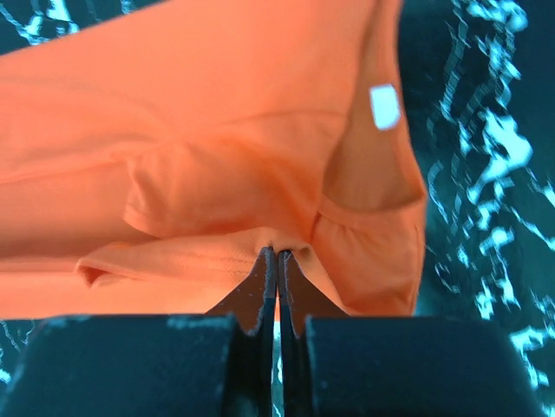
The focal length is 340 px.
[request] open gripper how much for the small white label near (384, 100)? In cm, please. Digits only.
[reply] 1.8
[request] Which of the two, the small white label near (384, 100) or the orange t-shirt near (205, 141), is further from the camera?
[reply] orange t-shirt
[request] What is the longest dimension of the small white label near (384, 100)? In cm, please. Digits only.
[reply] 2.9
